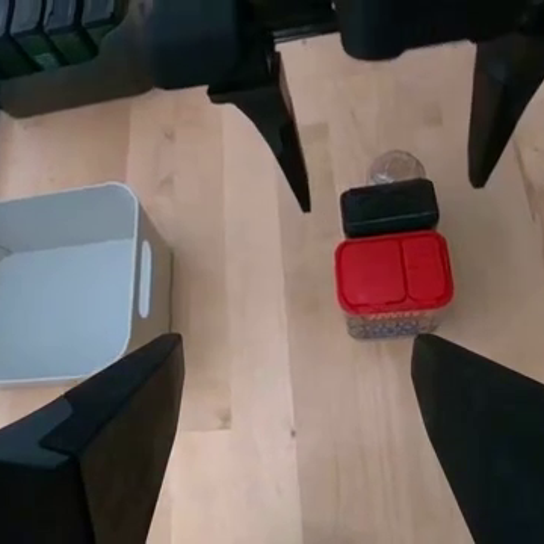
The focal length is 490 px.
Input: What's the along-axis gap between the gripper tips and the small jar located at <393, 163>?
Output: 0.241 m
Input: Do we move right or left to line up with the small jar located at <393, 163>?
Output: right
